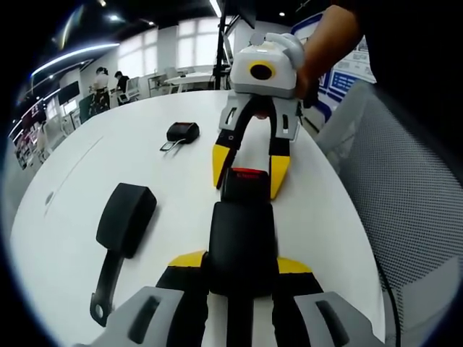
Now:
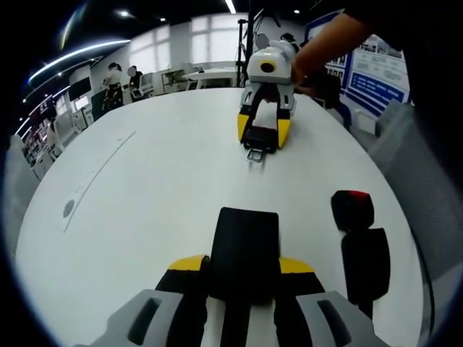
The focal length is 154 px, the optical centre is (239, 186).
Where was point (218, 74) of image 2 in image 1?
[199, 78]
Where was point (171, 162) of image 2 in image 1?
[116, 157]
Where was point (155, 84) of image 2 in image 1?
[141, 89]
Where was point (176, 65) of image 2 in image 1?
[162, 69]
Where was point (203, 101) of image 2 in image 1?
[164, 105]
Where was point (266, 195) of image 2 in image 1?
[167, 176]
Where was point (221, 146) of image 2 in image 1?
[154, 142]
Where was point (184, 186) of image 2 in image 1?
[117, 173]
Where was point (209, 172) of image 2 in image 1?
[136, 162]
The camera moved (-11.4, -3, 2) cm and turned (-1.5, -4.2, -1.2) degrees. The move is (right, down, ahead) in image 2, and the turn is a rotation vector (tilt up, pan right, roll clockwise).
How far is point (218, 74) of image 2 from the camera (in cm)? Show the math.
Match in image 1: (199, 78)
Lens distortion: too large to triangulate
Depth by eye ≈ 144.9 cm
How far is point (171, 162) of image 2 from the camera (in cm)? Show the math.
Match in image 1: (116, 157)
Lens distortion: too large to triangulate
Depth by eye ≈ 22.0 cm
